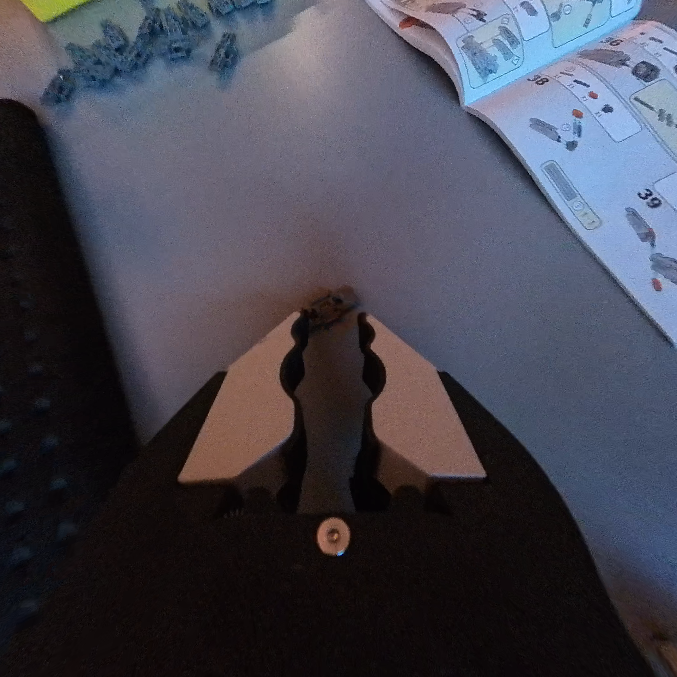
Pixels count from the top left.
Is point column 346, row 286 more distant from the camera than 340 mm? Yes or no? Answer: no
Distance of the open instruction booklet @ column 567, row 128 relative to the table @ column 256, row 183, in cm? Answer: about 19.4 cm
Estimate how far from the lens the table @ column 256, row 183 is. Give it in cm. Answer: about 19.5 cm
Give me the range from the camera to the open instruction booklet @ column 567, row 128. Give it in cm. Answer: about 16.7 cm
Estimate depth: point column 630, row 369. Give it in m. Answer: about 0.139 m
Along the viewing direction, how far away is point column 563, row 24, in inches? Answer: about 7.0 in
